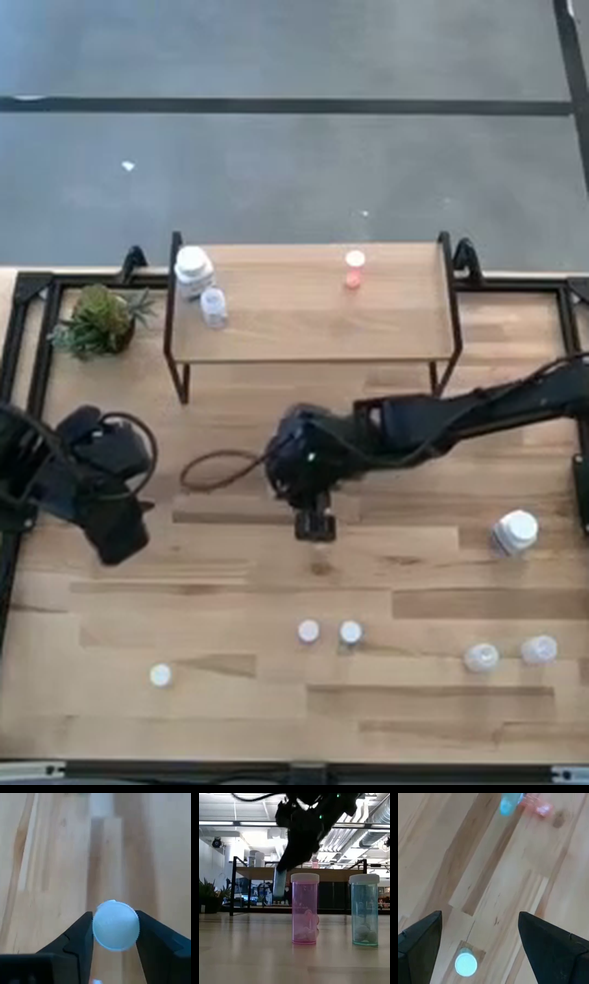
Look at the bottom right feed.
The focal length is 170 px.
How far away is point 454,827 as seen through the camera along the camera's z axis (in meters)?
0.291

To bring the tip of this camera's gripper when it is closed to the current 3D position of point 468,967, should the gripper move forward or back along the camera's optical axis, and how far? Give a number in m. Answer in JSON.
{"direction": "forward", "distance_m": 0.092}

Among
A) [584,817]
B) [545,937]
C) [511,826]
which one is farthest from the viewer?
[584,817]

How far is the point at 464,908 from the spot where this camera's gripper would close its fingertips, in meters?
0.166

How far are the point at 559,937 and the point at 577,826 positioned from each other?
31.1cm

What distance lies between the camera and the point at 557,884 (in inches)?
12.01

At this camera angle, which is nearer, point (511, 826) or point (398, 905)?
point (398, 905)

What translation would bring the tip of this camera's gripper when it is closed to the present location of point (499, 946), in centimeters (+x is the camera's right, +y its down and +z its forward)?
(1.5, 7.0, 16.1)

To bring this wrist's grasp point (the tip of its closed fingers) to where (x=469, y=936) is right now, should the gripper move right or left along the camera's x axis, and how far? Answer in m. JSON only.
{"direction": "left", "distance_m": 0.031}

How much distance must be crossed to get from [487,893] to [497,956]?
0.099 meters

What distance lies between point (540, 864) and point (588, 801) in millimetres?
157

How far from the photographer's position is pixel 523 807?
0.319m

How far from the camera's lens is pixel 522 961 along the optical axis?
273 millimetres

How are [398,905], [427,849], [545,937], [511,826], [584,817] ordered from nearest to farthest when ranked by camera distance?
[545,937]
[398,905]
[427,849]
[511,826]
[584,817]

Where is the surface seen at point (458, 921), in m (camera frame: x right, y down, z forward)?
(-0.055, 0.052, 0.266)

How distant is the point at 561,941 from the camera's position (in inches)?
2.81

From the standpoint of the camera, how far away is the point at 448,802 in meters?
0.297

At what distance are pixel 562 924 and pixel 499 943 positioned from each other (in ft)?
0.349

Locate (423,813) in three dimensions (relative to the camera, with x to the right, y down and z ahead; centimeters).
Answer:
(-12.1, -13.0, 28.5)

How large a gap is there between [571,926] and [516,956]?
103 mm

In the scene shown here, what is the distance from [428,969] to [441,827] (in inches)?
10.27

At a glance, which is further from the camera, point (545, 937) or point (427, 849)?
point (427, 849)

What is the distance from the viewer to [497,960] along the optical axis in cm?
26.7

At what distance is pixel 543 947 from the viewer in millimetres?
83

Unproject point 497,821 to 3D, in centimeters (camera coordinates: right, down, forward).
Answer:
(0.5, -11.8, 30.6)

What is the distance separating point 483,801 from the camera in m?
0.309

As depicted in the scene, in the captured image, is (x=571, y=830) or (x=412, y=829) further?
(x=571, y=830)
